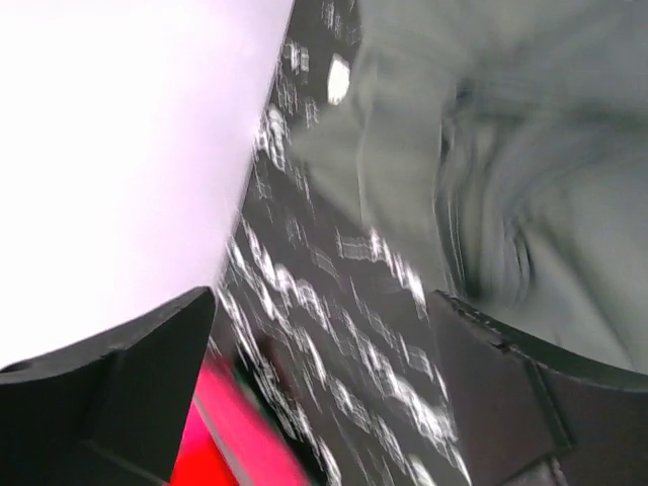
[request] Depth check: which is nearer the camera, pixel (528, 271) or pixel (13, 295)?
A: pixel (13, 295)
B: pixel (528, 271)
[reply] B
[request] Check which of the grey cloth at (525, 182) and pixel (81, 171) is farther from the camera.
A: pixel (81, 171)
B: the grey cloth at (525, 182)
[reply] A
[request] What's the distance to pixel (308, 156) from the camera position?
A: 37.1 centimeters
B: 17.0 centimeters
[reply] A
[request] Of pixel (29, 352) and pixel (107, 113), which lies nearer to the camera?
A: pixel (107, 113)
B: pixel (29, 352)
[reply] A
